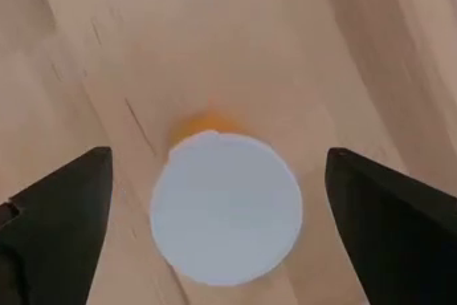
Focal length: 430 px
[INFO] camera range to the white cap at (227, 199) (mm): 123
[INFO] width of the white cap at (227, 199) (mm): 44
